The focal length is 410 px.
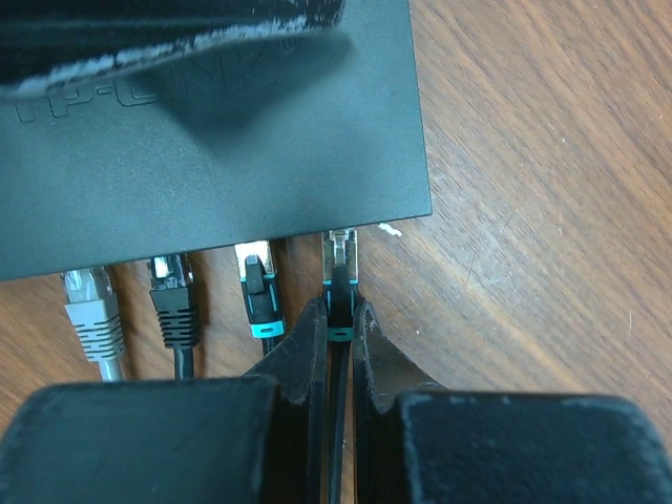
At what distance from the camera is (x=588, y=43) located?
14.0 centimetres

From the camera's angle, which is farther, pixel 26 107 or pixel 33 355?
pixel 33 355

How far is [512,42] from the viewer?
0.456 ft

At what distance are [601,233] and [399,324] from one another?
3.25 inches

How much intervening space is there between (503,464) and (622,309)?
0.160 meters

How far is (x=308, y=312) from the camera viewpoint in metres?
0.131

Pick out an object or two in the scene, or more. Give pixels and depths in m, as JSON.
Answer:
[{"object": "grey plug", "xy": [95, 305], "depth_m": 0.136}, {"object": "switch", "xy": [210, 137], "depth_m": 0.116}]

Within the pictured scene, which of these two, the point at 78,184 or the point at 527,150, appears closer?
the point at 78,184

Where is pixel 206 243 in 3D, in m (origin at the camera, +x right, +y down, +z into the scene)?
(-0.041, -0.005, 0.121)

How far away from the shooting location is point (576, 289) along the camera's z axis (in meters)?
0.156

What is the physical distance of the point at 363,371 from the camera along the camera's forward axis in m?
0.089

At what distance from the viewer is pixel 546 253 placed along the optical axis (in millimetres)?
153

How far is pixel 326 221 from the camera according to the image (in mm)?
121

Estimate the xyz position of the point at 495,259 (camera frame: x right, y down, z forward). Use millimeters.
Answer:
(56, 1, 153)

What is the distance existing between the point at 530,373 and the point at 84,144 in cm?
17.2

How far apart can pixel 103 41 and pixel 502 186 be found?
12.6 cm

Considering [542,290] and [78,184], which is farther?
[542,290]

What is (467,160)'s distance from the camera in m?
0.146
